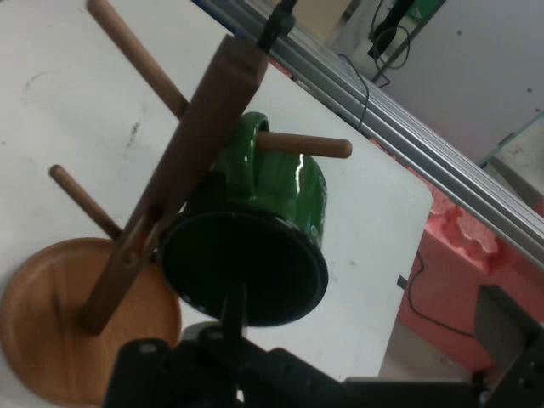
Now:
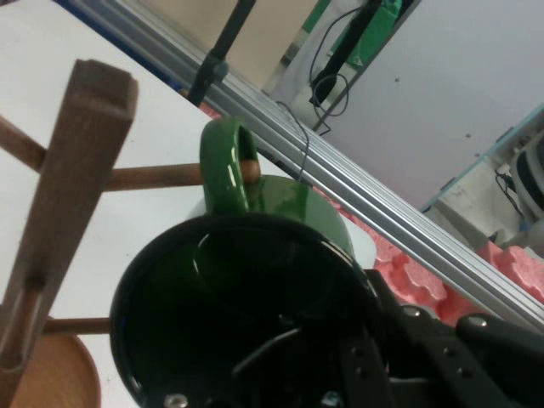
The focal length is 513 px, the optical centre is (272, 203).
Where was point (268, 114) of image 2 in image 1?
[330, 67]
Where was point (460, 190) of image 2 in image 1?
[517, 148]
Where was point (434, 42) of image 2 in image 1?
out of view
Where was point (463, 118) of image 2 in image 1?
[527, 72]
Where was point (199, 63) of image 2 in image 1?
[266, 17]
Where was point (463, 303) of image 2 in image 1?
[515, 257]
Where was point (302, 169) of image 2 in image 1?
[361, 121]
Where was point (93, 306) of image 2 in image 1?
hidden
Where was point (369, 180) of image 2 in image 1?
[427, 133]
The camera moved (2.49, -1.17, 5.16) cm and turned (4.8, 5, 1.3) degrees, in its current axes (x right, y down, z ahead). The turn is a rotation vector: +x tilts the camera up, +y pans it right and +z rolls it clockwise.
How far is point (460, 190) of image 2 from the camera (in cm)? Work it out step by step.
In image 1: (517, 148)
Lens distortion: small
Without the rotation = (517, 148) rotated by (-4.8, -5, -1.3) degrees = (462, 188)
Shift in x = 462 - 460 = 2 px, too small to triangulate
Depth ~ 264.0 cm
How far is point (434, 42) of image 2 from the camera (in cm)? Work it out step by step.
In image 1: out of view, so can't triangulate
Depth ~ 99.6 cm
